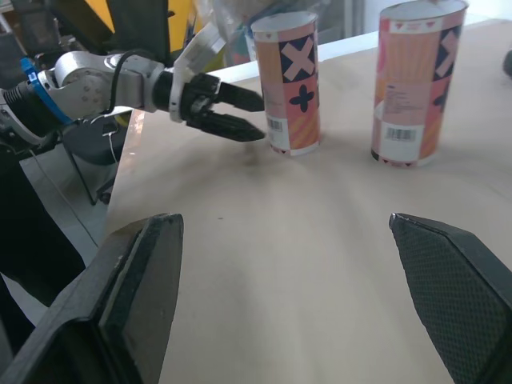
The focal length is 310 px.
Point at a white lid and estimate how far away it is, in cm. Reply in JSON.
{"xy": [282, 22], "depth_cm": 32.6}
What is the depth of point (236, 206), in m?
0.34
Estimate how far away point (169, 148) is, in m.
0.46
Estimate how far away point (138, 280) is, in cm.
6.2
